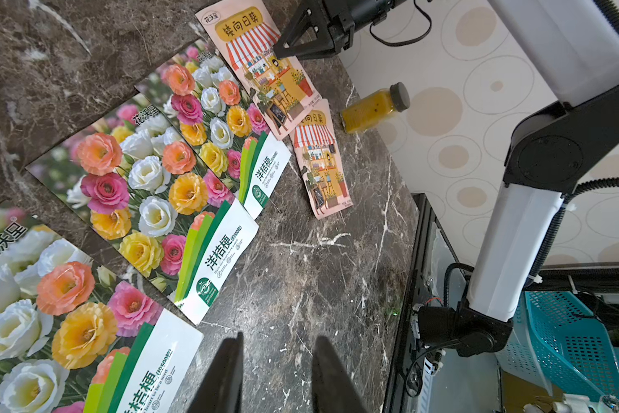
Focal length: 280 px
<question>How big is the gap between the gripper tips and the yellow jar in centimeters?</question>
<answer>44.1cm</answer>
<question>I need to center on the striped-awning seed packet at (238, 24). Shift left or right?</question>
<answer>left</answer>
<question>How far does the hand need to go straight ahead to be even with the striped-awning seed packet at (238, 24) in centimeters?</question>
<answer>36.4cm</answer>
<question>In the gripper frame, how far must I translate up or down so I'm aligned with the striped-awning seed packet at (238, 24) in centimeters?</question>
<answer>10.3cm up</answer>
